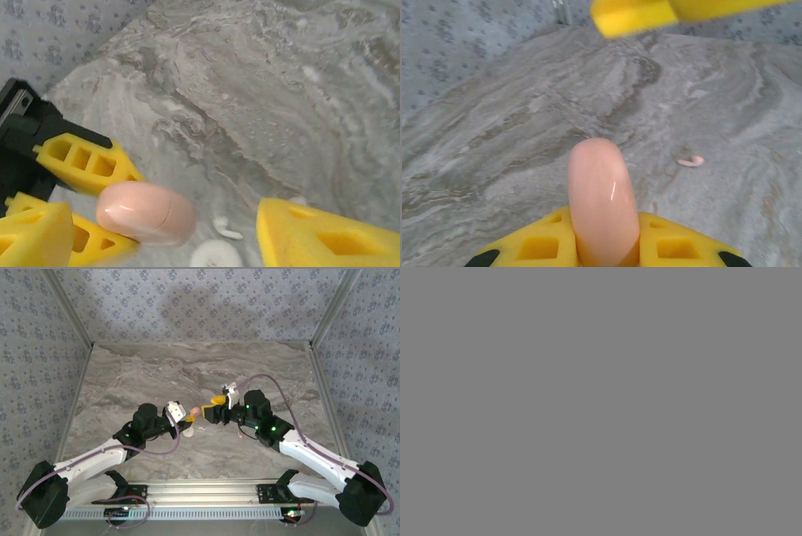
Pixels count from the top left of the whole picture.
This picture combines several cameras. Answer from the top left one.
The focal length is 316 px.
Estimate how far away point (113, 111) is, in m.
0.53
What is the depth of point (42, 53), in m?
0.69
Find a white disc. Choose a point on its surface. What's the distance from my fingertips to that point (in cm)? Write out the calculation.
Where the fingertips would meet: pixel (164, 215), depth ≈ 9.3 cm
White disc: pixel (216, 266), depth ≈ 27.9 cm
Forward = object depth − fingertip depth = 27.9 − 9.3 = 18.6 cm
Right of the fingertips ≈ 4.9 cm
Down from the fingertips ≈ 11.6 cm
Straight-line distance = √(forward² + right² + down²) = √(18.6² + 4.9² + 11.6²) = 22.5 cm
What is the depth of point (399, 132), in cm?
31.0
